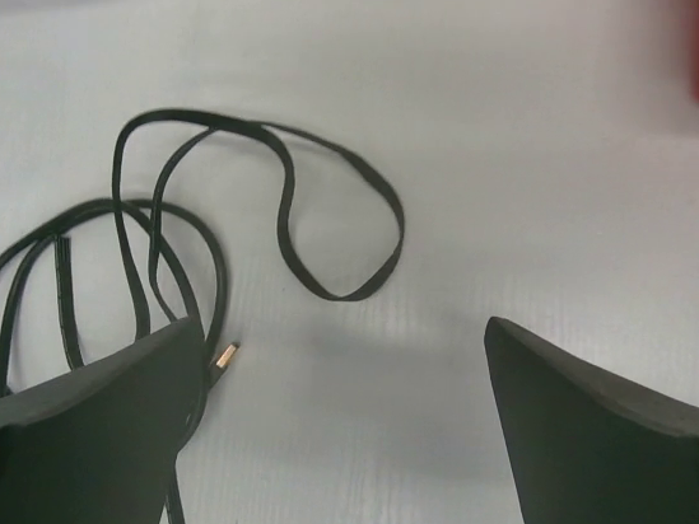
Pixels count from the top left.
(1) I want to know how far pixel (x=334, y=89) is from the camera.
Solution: Somewhere near 26 cm.
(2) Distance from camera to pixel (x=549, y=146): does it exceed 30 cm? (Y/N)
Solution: N
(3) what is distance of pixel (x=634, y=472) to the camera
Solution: It's roughly 7 cm from the lens.
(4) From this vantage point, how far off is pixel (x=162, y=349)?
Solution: Looks like 12 cm.
